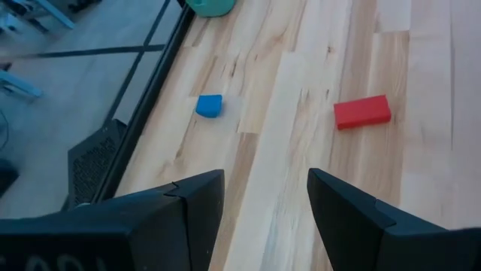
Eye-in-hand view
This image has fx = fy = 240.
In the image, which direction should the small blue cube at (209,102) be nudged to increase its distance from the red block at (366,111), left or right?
left
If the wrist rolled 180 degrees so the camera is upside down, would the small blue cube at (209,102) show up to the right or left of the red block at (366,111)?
right
